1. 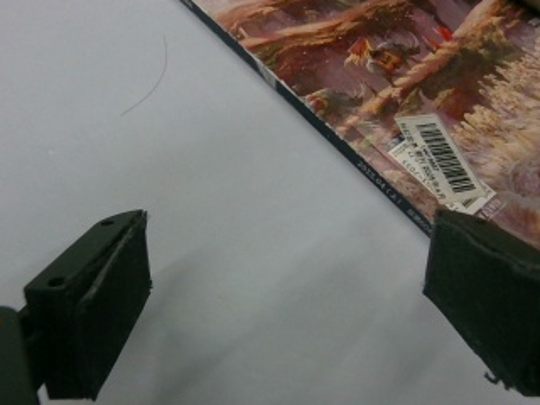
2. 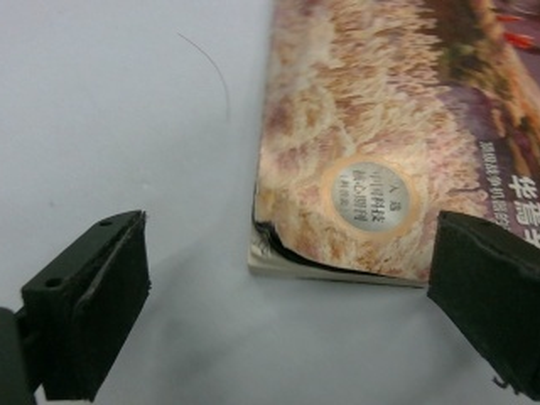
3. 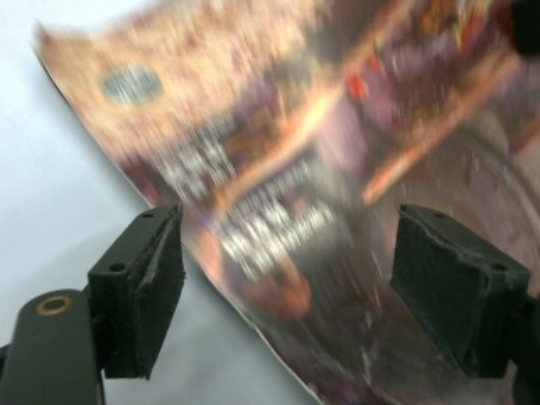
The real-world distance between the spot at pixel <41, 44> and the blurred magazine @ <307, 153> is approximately 4.8 inches.
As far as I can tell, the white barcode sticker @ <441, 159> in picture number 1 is 5.4 inches from the camera.
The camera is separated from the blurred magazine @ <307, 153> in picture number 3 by 5.7 inches.
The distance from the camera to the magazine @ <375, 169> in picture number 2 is 4.7 inches.
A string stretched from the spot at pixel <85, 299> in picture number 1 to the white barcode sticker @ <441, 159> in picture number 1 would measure 5.0 inches.
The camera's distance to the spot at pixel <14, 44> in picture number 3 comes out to 6.3 inches.
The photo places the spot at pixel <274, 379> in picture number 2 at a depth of 3.9 inches.
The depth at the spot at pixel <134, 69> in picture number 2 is 5.8 inches.
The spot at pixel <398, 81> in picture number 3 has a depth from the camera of 6.7 inches.
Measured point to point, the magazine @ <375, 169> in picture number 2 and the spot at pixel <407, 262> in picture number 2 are 1.2 inches apart.
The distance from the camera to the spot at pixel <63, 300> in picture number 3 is 2.4 inches.
